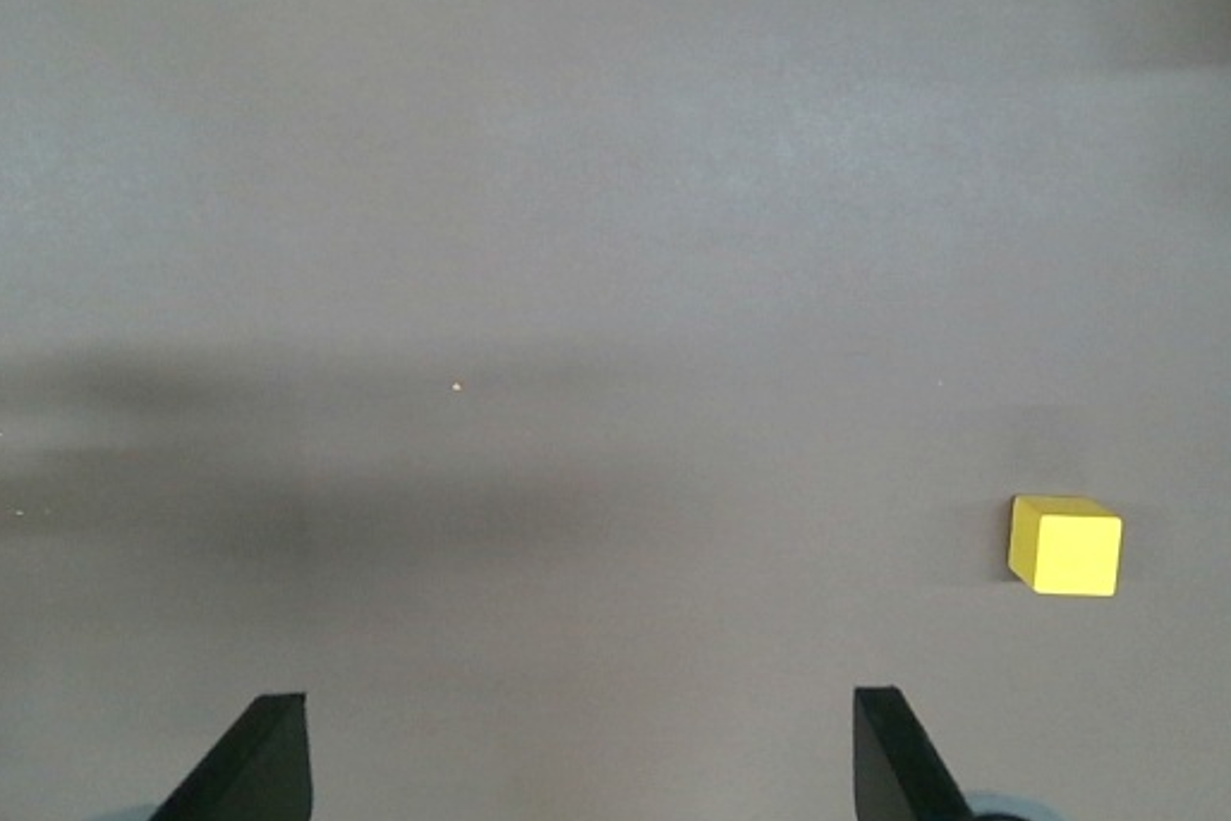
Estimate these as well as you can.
Q1. I need the width of the yellow block at <1064, 546>.
a: 3.4 cm
b: 12.8 cm
c: 6.6 cm
d: 24.8 cm
A1. c

